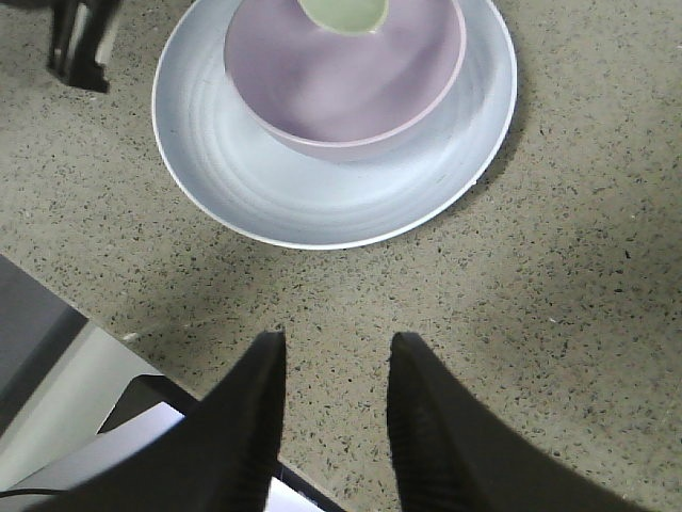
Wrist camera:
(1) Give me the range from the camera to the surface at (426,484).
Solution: Estimated at 82 millimeters.
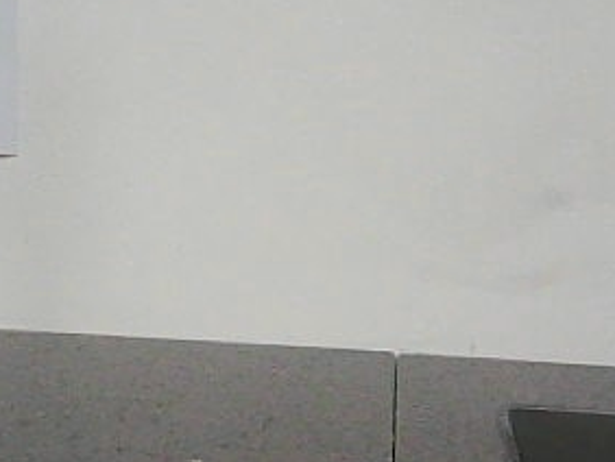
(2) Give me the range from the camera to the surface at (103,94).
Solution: Estimated at 664 millimeters.
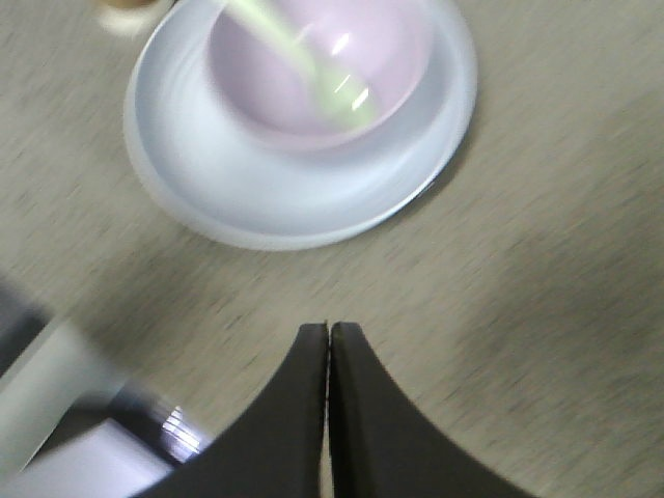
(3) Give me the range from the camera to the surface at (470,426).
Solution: Estimated at 266 millimeters.
